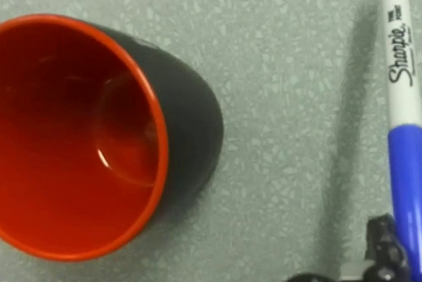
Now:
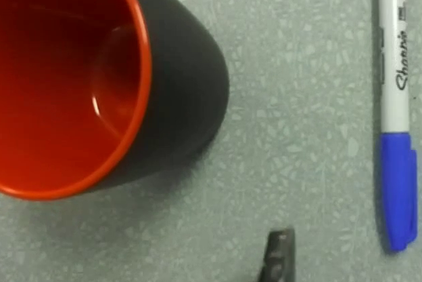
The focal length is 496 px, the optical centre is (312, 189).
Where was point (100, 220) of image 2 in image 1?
[116, 254]
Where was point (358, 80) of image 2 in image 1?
[341, 103]
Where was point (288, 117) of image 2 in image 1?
[281, 143]
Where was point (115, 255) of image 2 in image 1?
out of view
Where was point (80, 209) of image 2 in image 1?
hidden
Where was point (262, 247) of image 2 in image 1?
[272, 261]
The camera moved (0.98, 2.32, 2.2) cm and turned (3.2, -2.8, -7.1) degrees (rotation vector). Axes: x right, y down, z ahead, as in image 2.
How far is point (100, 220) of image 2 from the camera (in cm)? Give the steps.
In image 1: (116, 254)
Lens distortion: small
With the camera's turn undone = (116, 254) rotated by (-3.2, 2.8, 7.1) degrees = (134, 258)
Shift in y = 258 - 220 = 38 px
Pixels from centre = 258 - 189 = 69 px
Depth = (focal length × move down - pixels from centre × move ahead) / shift = (496 × 2.32 - 69 × 2.2) / 38 = (1150.72 - 151.8) / 38 = 998.92 / 38 = 26.3 cm
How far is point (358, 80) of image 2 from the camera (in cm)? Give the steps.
In image 1: (341, 103)
Lens distortion: small
With the camera's turn undone = (341, 103) rotated by (-3.2, 2.8, 7.1) degrees = (374, 137)
Shift in y = 137 - 80 = 57 px
Pixels from centre = 137 - 189 = -52 px
Depth = (focal length × move down - pixels from centre × move ahead) / shift = (496 × 2.32 - (-52) × 2.2) / 57 = (1150.72 - (-114.4)) / 57 = 1265.12 / 57 = 22.2 cm
